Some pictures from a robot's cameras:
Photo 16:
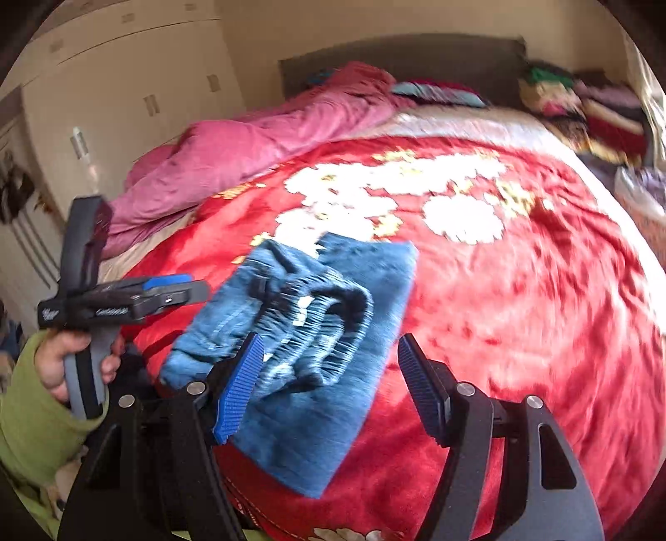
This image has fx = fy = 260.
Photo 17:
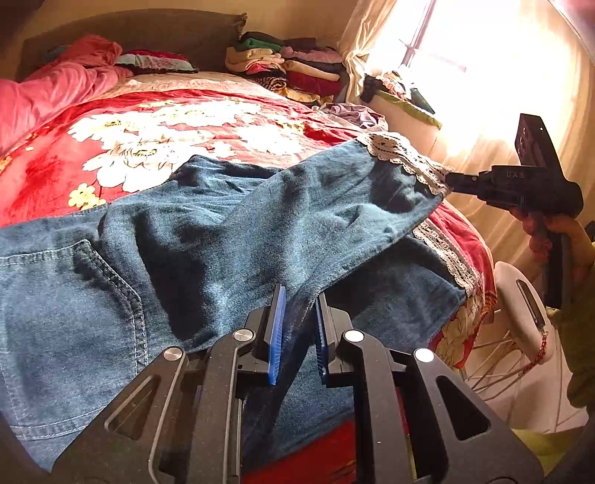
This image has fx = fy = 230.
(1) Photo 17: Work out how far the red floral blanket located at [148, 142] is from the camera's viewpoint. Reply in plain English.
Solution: About 22.4 cm from the camera.
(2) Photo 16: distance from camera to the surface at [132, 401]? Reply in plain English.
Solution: Approximately 6.0 cm.
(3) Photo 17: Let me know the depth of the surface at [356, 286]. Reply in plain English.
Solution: Close to 16.2 cm.
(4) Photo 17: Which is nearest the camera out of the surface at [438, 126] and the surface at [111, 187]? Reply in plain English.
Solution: Should be the surface at [111, 187].
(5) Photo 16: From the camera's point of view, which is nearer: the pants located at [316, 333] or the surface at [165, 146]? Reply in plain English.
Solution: Should be the pants located at [316, 333].
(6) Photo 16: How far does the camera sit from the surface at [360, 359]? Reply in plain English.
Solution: It's roughly 18.5 cm from the lens.
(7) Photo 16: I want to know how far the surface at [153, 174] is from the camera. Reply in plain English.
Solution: The camera is 49.8 cm from the surface at [153, 174].
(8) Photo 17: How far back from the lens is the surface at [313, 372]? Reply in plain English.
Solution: Depth: 10.9 cm.
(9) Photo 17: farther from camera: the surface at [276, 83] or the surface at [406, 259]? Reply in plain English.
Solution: The surface at [276, 83] lies farther out.
